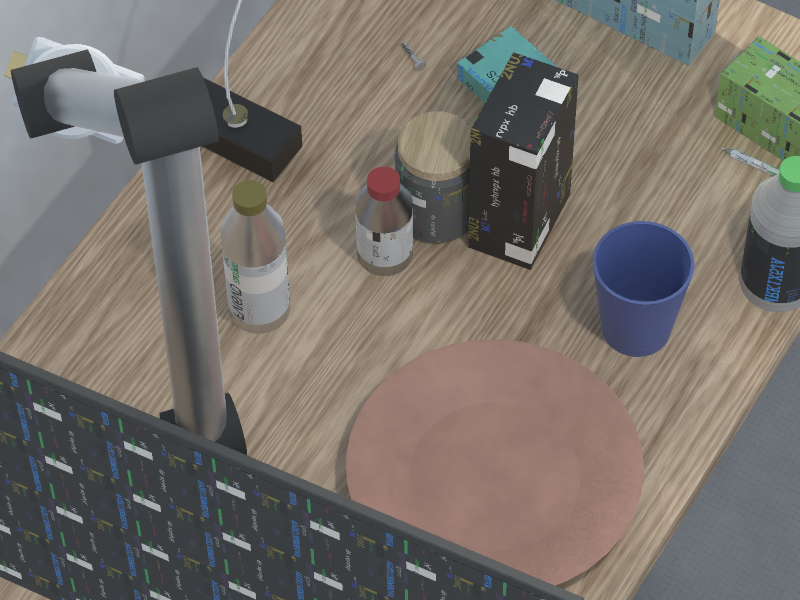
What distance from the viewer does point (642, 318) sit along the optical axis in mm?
2500

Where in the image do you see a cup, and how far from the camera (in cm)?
(643, 277), 257.7 cm

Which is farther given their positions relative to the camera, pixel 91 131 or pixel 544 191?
pixel 544 191

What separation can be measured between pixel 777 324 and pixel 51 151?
75.9 centimetres

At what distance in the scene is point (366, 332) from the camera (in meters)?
2.589

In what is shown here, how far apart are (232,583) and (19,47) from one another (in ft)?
2.488

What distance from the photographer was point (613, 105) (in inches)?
107.66

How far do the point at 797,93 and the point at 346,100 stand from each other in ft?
1.434

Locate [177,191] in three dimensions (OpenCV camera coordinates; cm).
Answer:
(-16.0, -7.8, 201.1)

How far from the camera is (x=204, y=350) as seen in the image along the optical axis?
2.201m

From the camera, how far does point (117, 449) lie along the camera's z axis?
79.44 inches

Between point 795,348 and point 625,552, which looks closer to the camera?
point 625,552

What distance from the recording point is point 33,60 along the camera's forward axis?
7.367 ft

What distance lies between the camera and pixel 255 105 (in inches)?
106.00

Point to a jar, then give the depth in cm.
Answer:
(436,174), 255.3 cm

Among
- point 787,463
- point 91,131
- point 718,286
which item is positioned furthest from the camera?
point 787,463

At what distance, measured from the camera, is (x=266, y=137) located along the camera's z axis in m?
2.671

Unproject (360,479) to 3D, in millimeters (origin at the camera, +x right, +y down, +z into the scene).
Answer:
(-35, 159, 2477)

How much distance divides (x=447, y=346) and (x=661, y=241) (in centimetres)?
21.6
